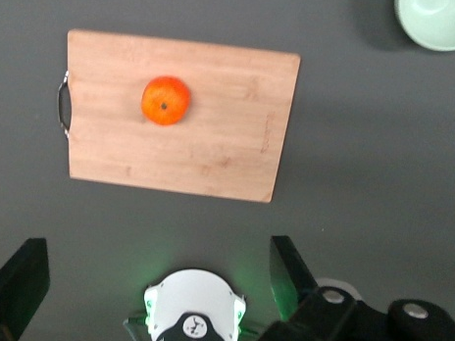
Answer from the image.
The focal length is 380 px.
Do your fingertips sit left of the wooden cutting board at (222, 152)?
yes
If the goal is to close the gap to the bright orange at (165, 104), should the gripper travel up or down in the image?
up
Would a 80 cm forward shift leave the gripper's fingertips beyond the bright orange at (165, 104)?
yes
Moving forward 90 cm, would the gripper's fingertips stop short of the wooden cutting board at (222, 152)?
no
